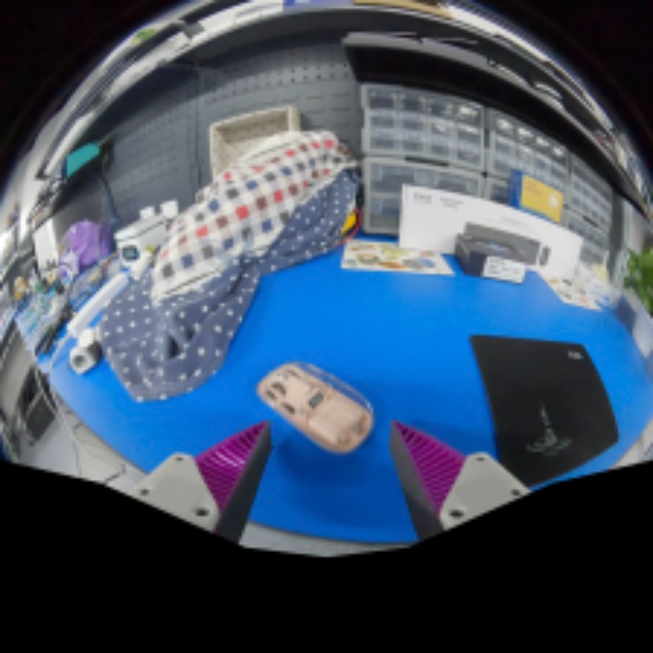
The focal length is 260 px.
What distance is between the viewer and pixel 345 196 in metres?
0.48

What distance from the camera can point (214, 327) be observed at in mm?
265

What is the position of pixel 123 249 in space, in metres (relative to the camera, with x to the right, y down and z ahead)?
(-0.591, -0.222, 0.533)

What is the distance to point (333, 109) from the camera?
0.52m

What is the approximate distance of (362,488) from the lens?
165 millimetres

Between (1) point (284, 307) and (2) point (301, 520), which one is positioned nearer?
(2) point (301, 520)

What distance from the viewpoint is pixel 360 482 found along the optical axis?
169mm

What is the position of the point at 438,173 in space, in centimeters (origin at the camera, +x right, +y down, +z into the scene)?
(25.0, -34.2, 45.6)

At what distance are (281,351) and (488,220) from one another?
499mm

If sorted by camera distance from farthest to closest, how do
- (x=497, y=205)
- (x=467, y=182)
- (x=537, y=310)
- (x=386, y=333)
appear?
(x=467, y=182) > (x=497, y=205) > (x=537, y=310) > (x=386, y=333)

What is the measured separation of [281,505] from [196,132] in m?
0.99

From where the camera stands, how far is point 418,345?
0.954ft

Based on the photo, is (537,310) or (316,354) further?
(537,310)

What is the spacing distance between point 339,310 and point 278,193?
0.23 m

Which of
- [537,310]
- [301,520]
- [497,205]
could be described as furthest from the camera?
[497,205]

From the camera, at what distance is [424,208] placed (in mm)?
458

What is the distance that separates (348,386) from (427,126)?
1.815ft

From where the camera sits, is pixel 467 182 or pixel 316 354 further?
pixel 467 182

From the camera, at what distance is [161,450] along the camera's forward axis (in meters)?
0.18

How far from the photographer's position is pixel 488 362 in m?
0.26

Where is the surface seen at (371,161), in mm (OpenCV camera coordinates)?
(98, -361, 472)

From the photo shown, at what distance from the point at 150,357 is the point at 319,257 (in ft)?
1.17
